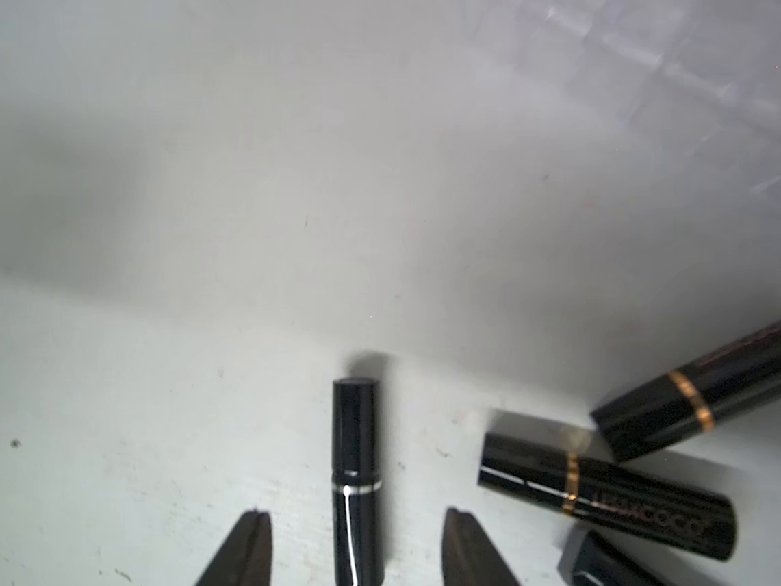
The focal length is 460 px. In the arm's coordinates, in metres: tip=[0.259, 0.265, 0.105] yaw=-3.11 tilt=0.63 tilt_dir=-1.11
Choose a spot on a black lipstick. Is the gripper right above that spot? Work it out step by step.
Black lipstick: at (355, 480)
Where the gripper would land: (421, 432)
Error right in the image ~ -0.023 m
Error up in the image ~ -0.015 m
Image right, in the arm's axes = (cos(yaw), sin(yaw)) = (cos(-3.11), sin(-3.11)) = (-1.000, -0.032)
Image up, in the arm's axes = (-sin(yaw), cos(yaw)) = (0.032, -1.000)
Move = error right * image right + error up * image up = -0.023 * (-1.000, -0.032) + (-0.015) * (0.032, -1.000) = (0.023, 0.016) m
New position = tip + move = (0.259, 0.265) + (0.023, 0.016) = (0.282, 0.281) m
Length of the move = sqrt(0.023**2 + 0.016**2) = 0.028 m
Lined up (within 0.02 m)? 0.028 >= 0.02, so no
